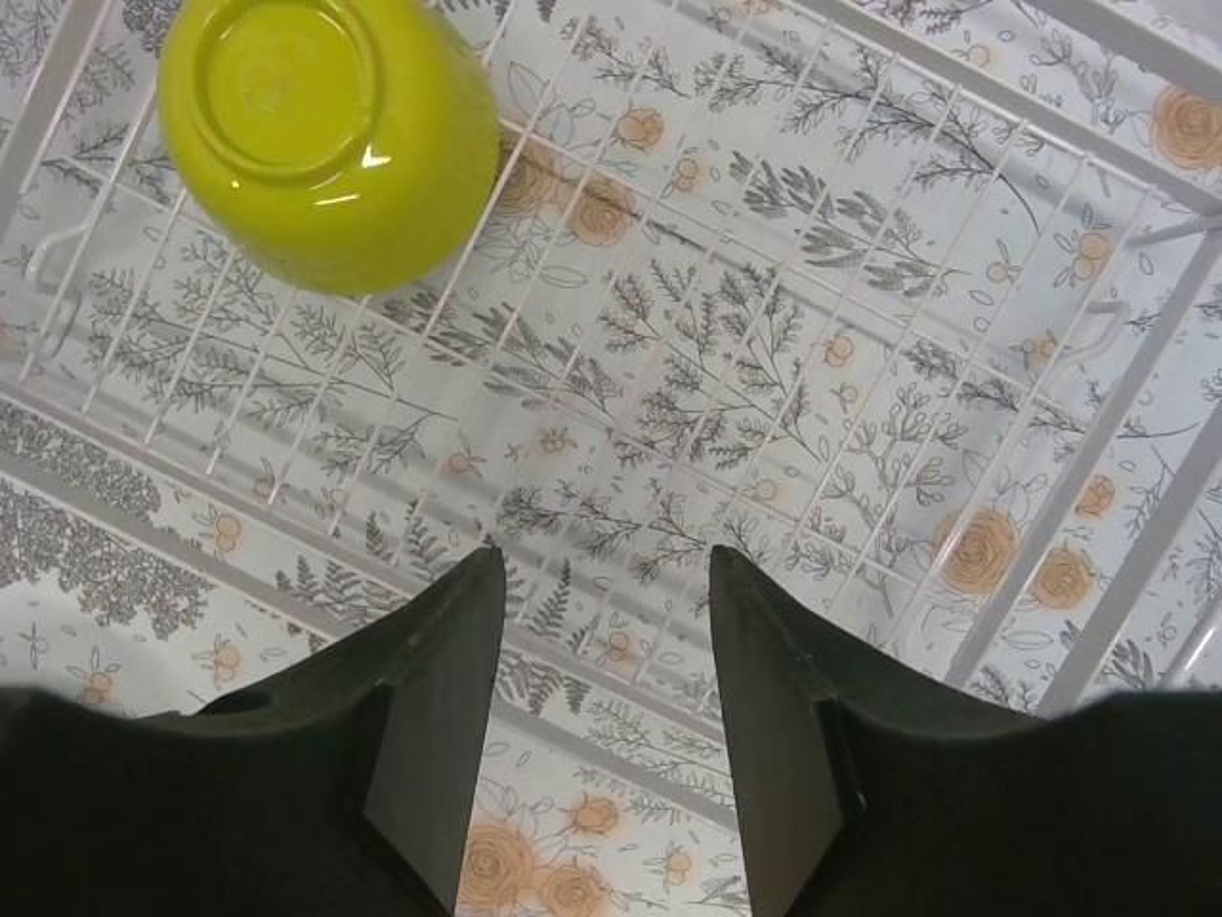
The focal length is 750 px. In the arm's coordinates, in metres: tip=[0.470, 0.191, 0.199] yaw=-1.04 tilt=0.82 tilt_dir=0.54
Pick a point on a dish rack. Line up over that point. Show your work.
Dish rack: pixel (608, 526)
Where the gripper would land: (615, 488)
Error right in the image ≈ -0.003 m
Error up in the image ≈ -0.017 m
Image right, in the arm's axes = (cos(yaw), sin(yaw)) = (cos(-1.04), sin(-1.04)) = (0.506, -0.862)
Image up, in the arm's axes = (-sin(yaw), cos(yaw)) = (0.862, 0.506)
Move = error right × image right + error up × image up = -0.003 × (0.506, -0.862) + (-0.017) × (0.862, 0.506) = (-0.016, -0.006) m
Goal = tip + move = (0.470, 0.191) + (-0.016, -0.006) = (0.454, 0.185) m
Length of the move = √((-0.016)² + (-0.006)²) = 0.017 m
Lined up before moving (within 0.02 m)? 0.017 < 0.02, so yes
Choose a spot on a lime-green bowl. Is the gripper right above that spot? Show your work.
Lime-green bowl: pixel (329, 125)
Where the gripper would land: (615, 488)
Error right in the image ≈ -0.087 m
Error up in the image ≈ 0.119 m
Image right, in the arm's axes = (cos(yaw), sin(yaw)) = (cos(-1.04), sin(-1.04)) = (0.506, -0.862)
Image up, in the arm's axes = (-sin(yaw), cos(yaw)) = (0.862, 0.506)
Move = error right × image right + error up × image up = -0.087 × (0.506, -0.862) + 0.119 × (0.862, 0.506) = (0.059, 0.135) m
Goal = tip + move = (0.470, 0.191) + (0.059, 0.135) = (0.529, 0.326) m
Length of the move = √(0.059² + 0.135²) = 0.147 m
Lined up (within 0.02 m)? 0.147 ≥ 0.02, so no
